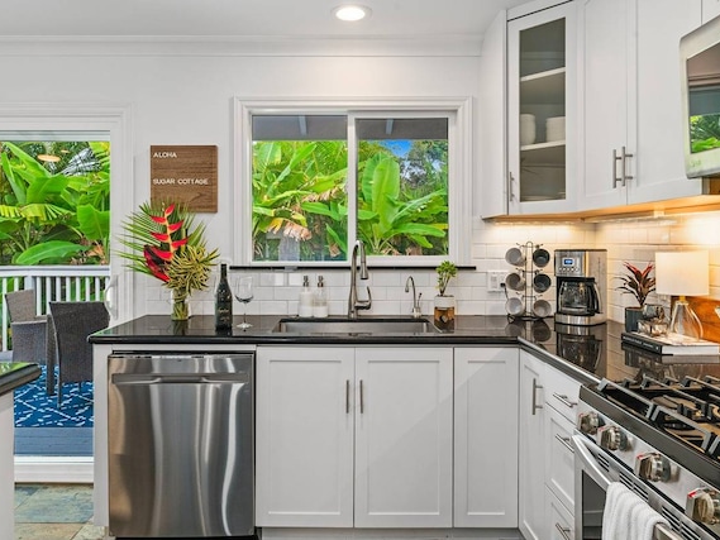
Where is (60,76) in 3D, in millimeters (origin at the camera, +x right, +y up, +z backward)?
(-1609, 1039, -3027)

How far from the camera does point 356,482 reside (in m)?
2.47

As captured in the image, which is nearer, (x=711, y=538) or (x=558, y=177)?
(x=711, y=538)

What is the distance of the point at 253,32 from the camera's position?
2955 mm

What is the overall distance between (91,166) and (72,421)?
3.11 metres

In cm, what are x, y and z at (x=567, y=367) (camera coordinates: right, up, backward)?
(68, -32, -191)

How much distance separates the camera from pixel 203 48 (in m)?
3.04

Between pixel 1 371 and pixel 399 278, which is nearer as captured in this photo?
pixel 1 371

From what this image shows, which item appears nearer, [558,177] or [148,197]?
[558,177]

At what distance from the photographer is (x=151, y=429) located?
2371 mm

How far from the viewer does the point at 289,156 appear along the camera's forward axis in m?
3.21

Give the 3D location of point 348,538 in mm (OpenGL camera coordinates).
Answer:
(-51, -1192, -2547)

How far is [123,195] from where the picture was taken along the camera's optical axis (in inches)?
120

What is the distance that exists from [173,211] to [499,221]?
1.72 m

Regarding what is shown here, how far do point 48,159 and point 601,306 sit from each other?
528cm

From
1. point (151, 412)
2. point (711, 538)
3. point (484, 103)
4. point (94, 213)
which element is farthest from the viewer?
point (94, 213)

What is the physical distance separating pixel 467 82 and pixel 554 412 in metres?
1.83

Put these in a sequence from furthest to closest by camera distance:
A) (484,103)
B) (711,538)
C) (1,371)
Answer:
(484,103) > (1,371) > (711,538)

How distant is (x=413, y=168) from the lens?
323 centimetres

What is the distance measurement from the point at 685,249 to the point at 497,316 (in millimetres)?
1007

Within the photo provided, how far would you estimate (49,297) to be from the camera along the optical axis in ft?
18.0

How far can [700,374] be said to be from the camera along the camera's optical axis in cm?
176

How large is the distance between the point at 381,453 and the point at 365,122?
176 cm
